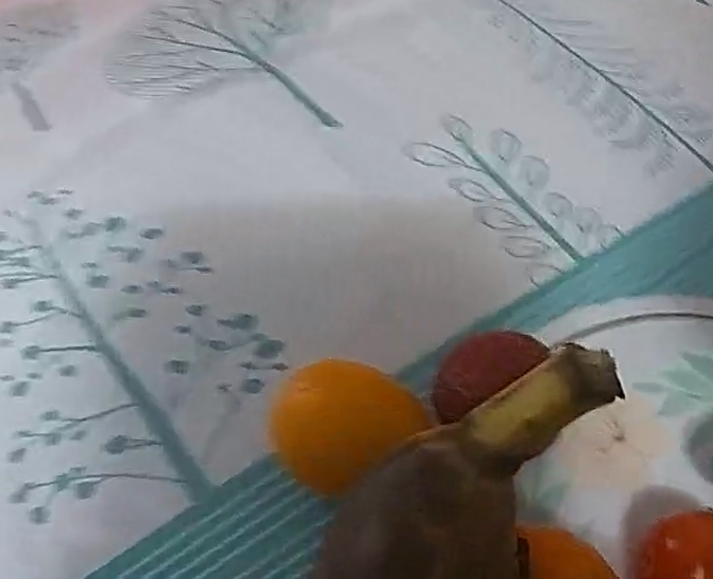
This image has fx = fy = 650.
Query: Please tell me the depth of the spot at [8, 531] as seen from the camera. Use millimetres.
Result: 147 millimeters from the camera.
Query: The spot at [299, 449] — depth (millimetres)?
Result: Roughly 137 millimeters.
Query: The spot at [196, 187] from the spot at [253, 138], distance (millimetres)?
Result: I'd say 27 millimeters.
